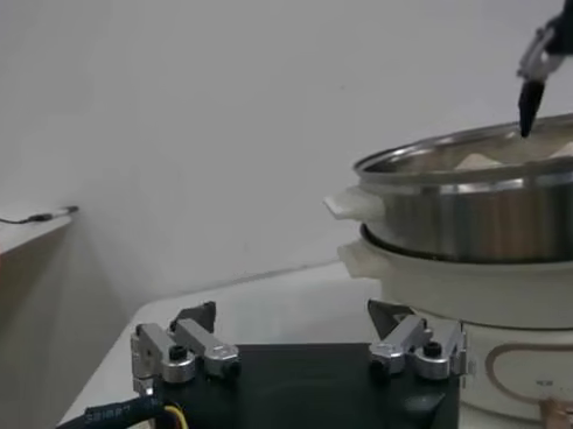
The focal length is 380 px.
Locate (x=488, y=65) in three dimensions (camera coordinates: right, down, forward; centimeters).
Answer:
(36.2, -26.7, 69.8)

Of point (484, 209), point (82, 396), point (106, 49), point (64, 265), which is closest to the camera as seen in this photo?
point (484, 209)

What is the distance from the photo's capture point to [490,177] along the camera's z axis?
26.9 cm

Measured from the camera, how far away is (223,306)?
2.192ft

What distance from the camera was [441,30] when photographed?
2.234 feet

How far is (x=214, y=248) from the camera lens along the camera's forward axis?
0.746 metres

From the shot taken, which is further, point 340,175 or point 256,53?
point 340,175

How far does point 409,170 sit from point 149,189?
471 mm

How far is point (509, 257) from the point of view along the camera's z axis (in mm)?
278

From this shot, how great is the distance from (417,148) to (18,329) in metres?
0.831

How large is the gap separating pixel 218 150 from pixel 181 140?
0.232 ft

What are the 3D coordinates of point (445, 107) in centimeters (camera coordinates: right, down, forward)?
(29.0, -19.5, 71.2)

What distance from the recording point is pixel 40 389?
793 millimetres

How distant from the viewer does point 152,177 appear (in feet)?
2.332

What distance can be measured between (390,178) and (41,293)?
74.2 cm

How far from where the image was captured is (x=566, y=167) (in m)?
0.250

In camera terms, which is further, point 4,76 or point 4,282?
point 4,282

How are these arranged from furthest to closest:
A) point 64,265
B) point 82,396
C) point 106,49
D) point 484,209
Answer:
point 64,265, point 106,49, point 82,396, point 484,209

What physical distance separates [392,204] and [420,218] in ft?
0.095

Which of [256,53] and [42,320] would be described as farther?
[42,320]

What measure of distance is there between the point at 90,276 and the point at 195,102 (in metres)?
0.402

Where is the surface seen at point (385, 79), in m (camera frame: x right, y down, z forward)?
(0.177, -0.242, 0.694)

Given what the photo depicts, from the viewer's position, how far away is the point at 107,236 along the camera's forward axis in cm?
73.0
